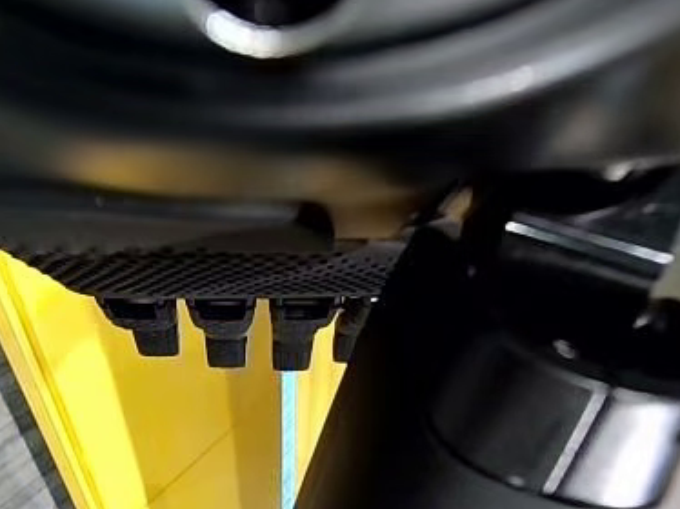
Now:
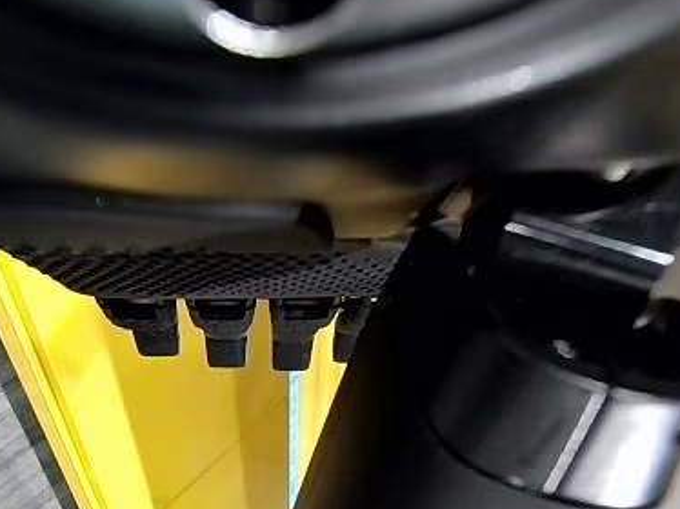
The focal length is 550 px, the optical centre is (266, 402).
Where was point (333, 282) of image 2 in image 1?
on the gripper
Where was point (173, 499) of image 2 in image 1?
[166, 486]
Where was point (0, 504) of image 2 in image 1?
out of view
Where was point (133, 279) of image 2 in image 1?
on the gripper
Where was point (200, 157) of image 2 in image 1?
on the gripper
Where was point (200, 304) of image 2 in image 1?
on the gripper
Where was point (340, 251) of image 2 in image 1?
on the gripper
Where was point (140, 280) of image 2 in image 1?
on the gripper
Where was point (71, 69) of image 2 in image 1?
on the gripper
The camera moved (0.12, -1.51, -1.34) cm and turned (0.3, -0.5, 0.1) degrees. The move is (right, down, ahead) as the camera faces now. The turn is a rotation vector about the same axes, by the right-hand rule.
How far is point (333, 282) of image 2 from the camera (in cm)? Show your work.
Match in image 1: it moves with the camera, so can't triangulate
Estimated depth ≈ 9.0 cm
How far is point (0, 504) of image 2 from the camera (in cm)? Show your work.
Match in image 1: out of view, so can't triangulate
Estimated depth ≈ 85.7 cm
